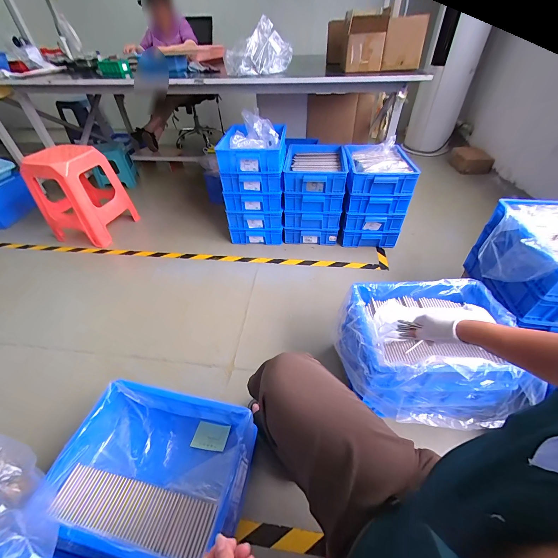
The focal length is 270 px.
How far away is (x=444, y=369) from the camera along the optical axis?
2.065 feet

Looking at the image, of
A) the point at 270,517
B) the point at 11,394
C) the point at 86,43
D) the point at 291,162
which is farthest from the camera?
the point at 86,43

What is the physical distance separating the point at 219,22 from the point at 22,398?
2.384 m

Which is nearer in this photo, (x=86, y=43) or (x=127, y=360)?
(x=127, y=360)

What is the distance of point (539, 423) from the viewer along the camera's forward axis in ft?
0.742

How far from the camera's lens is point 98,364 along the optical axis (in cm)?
101.8

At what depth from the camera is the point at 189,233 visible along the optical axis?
166.3 centimetres

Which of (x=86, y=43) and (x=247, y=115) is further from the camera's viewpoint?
(x=86, y=43)

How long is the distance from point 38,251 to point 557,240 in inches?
87.89

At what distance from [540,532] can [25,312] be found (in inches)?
63.48

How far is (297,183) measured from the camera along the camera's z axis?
4.114 ft

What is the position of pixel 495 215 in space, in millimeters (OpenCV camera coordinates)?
(798, -235, 992)

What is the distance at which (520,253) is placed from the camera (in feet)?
2.608

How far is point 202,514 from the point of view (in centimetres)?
56.5

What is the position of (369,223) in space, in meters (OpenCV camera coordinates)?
(0.459, -0.279, 1.361)

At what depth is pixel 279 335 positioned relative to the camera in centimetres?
110.8

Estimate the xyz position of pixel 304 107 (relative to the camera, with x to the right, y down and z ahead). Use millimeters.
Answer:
(149, -984, 1543)

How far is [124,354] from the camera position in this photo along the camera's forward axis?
101.6cm

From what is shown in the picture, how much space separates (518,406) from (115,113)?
2894 mm

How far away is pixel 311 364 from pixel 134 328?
794 millimetres

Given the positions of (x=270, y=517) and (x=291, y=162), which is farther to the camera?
(x=291, y=162)

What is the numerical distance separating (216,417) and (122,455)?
257mm

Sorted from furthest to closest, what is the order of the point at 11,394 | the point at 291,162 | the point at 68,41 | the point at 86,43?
the point at 86,43, the point at 68,41, the point at 291,162, the point at 11,394
